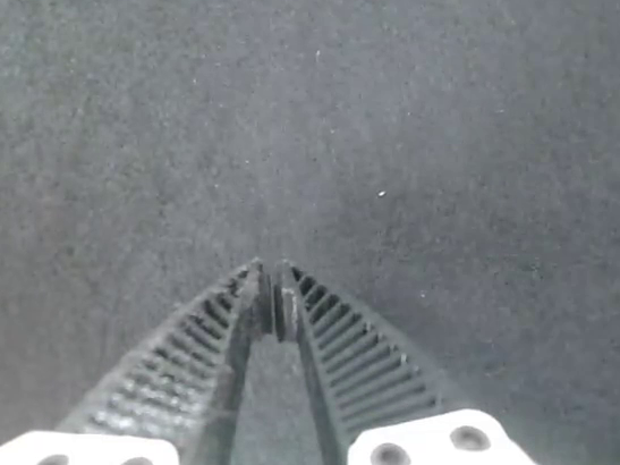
<question>Quick one: depth of pixel (358, 464)? Use cm.</question>
<answer>7.6 centimeters</answer>
<question>Quick one: depth of pixel (324, 364)? Use cm.</question>
<answer>9.8 centimeters</answer>
<question>Quick one: depth of pixel (299, 374)? Use cm.</question>
<answer>15.1 centimeters</answer>
<question>Quick one: depth of pixel (278, 244)? Use cm.</question>
<answer>15.1 centimeters</answer>
<question>Quick one: depth of pixel (25, 50)? Use cm.</question>
<answer>15.8 centimeters</answer>
<question>Quick one: depth of pixel (7, 127)? Use cm.</question>
<answer>15.8 centimeters</answer>
<question>Is pixel (132, 79) less than 7 centimeters from the camera? Reply YES or NO.</question>
<answer>NO</answer>
